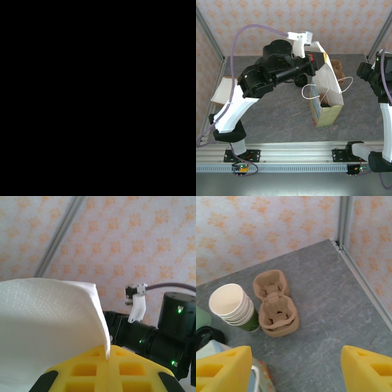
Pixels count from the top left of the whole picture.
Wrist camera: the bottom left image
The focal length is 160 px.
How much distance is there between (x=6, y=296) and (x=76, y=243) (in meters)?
0.687

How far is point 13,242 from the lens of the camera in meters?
0.673

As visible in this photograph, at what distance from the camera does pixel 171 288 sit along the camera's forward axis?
0.520m

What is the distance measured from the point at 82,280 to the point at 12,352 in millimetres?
647

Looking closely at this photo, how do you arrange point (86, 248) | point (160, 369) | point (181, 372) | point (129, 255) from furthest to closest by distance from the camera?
1. point (86, 248)
2. point (129, 255)
3. point (181, 372)
4. point (160, 369)

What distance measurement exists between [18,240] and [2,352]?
0.664m

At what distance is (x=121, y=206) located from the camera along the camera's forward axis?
0.604 m

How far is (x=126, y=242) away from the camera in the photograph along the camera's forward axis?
24.22 inches

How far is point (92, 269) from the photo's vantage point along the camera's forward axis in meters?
0.723

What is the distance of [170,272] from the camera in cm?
54.6

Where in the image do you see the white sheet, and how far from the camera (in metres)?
(38, 326), 0.115 metres

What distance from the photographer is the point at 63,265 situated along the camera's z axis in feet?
2.669

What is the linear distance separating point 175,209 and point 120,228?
0.198 meters

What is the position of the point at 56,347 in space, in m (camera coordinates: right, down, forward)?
(-0.031, 0.040, 0.120)

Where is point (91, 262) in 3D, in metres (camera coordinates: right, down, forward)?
(-0.028, -0.139, 0.719)

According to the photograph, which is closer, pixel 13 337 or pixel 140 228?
pixel 13 337

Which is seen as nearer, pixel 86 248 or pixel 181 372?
pixel 181 372

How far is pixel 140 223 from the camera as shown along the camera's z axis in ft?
1.883
